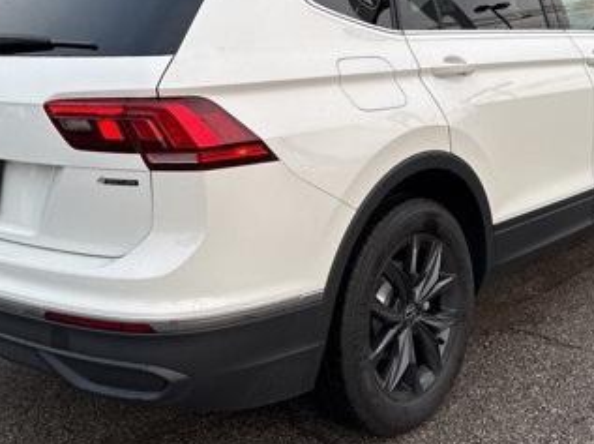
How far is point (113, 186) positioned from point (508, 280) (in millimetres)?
2848

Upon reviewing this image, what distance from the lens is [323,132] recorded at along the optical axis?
97.7 inches

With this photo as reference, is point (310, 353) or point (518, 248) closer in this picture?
point (310, 353)

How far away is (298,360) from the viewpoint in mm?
2531

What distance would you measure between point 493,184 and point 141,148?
1563mm

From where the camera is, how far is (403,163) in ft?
9.03

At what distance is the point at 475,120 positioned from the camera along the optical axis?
3087 millimetres

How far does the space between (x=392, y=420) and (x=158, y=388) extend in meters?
0.95

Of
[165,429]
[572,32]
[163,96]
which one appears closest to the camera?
[163,96]

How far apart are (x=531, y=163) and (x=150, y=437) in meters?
1.83

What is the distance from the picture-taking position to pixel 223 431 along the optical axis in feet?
10.2

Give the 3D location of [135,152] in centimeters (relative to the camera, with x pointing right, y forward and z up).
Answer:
(-43, 222, 19)

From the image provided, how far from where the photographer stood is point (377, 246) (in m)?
2.73

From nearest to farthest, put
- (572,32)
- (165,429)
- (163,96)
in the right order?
(163,96) → (165,429) → (572,32)

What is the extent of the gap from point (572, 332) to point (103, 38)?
2.55 m

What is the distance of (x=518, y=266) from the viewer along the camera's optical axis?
11.6 ft

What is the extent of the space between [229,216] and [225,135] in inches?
8.5

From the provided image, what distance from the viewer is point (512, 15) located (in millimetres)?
3494

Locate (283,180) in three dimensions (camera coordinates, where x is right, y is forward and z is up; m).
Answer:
(-0.04, 2.38, 0.12)

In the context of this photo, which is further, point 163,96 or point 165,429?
point 165,429

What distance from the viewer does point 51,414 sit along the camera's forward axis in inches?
129

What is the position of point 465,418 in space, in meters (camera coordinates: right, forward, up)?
(0.62, 3.15, -0.71)
